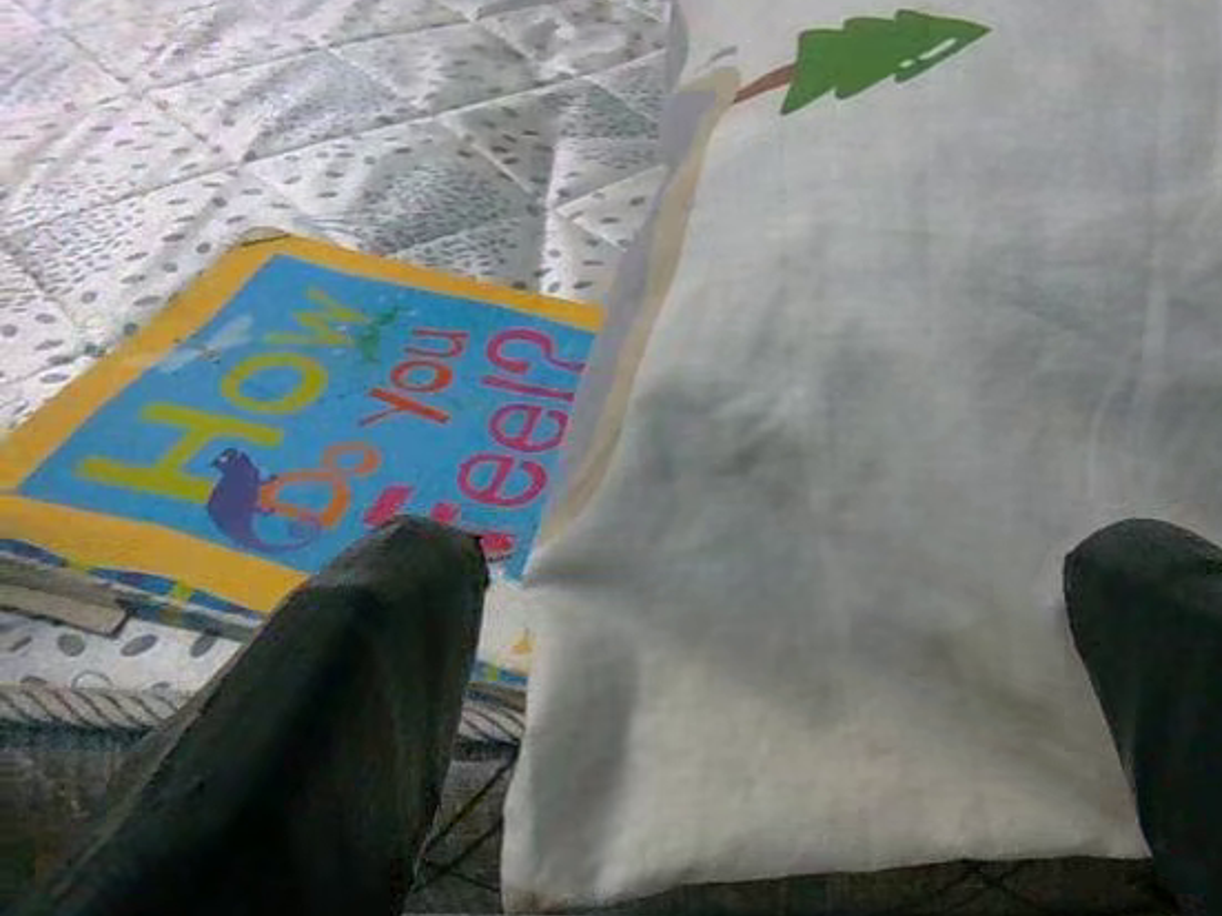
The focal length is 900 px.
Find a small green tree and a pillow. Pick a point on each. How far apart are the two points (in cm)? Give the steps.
Small green tree: pixel (846, 60), depth: about 20.6 cm
Pillow: pixel (1043, 258), depth: about 17.2 cm
Offset in the image plane: about 6.3 cm
Depth offset = 20.6 - 17.2 = 3.4 cm
Straight-line distance = sqrt(offset in the image plane^2 + depth offset^2) = sqrt(6.3^2 + 3.4^2) = 7.2 cm
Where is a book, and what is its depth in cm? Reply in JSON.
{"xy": [322, 391], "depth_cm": 30.7}
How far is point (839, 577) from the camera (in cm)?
19.0
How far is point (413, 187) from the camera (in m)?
0.414
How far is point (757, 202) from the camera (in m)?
0.195
